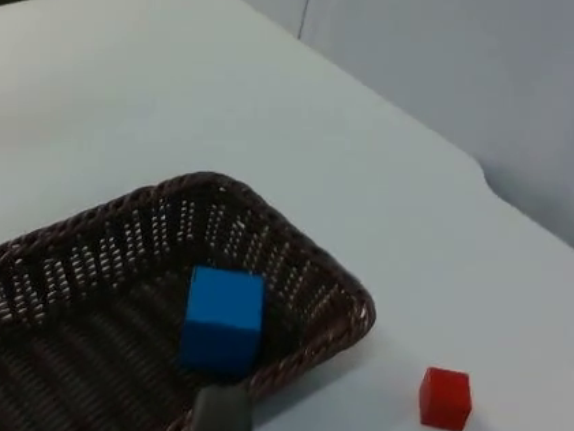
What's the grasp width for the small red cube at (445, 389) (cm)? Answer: About 3.5 cm
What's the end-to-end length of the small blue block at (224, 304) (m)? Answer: About 0.070 m
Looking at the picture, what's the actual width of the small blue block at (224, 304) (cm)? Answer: About 4.9 cm
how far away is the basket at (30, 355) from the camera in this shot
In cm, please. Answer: About 57.7 cm
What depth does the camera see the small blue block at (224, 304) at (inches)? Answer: About 21.9 in
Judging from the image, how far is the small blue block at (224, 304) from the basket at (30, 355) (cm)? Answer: About 14.0 cm
